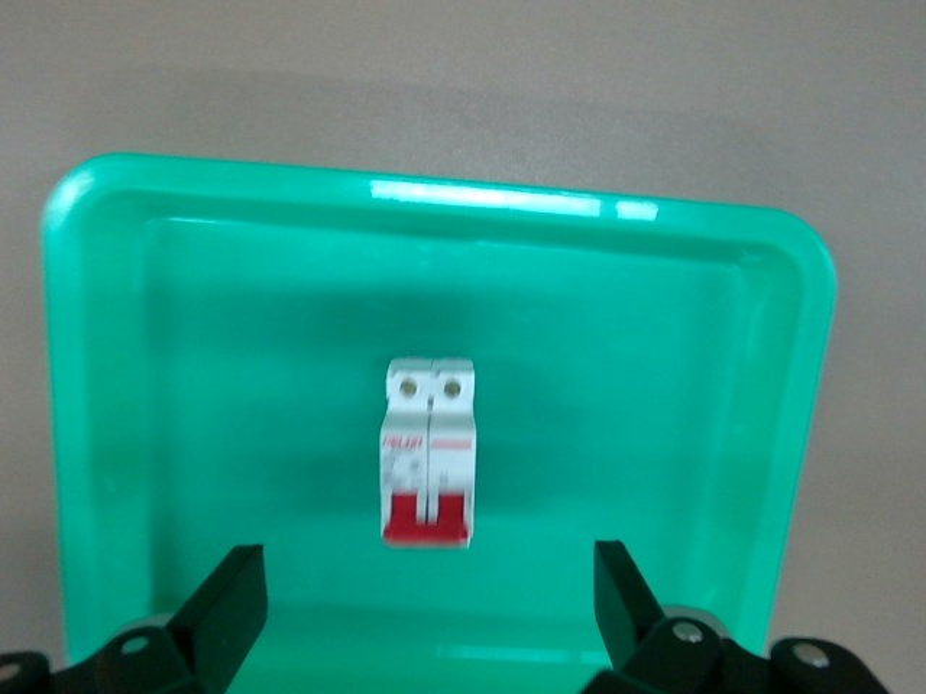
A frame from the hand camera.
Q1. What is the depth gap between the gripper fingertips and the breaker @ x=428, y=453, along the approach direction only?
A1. About 4.9cm.

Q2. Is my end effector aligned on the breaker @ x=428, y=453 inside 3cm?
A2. Yes.

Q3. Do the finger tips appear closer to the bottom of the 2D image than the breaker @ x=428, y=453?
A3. Yes.

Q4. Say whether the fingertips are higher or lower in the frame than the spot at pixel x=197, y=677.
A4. Higher.

